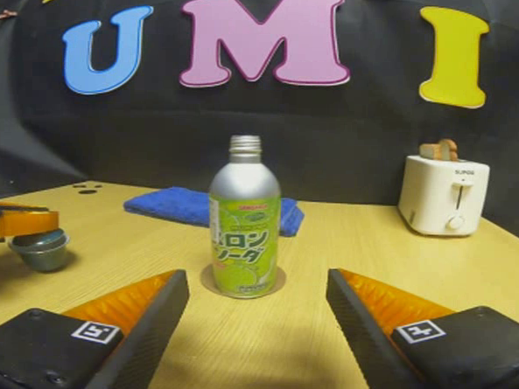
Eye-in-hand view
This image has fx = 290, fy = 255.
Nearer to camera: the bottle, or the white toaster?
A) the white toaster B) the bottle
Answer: B) the bottle
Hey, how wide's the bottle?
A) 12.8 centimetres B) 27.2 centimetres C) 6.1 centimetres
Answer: C) 6.1 centimetres
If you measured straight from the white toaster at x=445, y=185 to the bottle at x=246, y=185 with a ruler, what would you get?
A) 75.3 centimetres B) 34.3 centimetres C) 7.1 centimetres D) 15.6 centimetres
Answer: B) 34.3 centimetres
